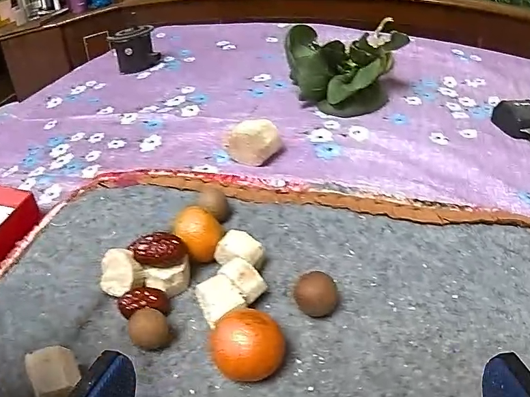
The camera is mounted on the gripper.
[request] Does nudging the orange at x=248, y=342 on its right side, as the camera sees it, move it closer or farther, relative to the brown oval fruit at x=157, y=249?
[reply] Closer.
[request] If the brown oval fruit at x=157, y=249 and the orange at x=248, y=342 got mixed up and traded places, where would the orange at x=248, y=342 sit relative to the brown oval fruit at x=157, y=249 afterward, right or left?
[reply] Left.
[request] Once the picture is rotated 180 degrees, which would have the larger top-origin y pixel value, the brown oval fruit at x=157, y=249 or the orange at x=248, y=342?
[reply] The brown oval fruit.
